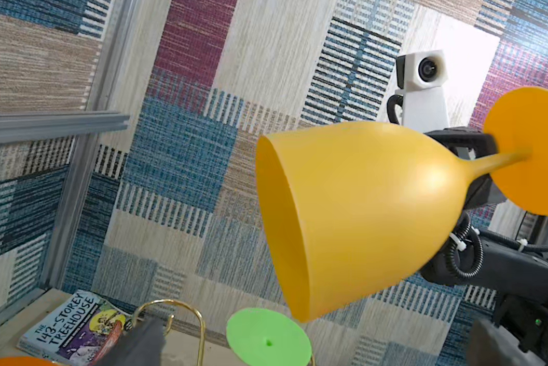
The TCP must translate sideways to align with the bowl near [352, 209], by 1.7cm right.
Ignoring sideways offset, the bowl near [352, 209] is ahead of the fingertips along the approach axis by 5.3cm.
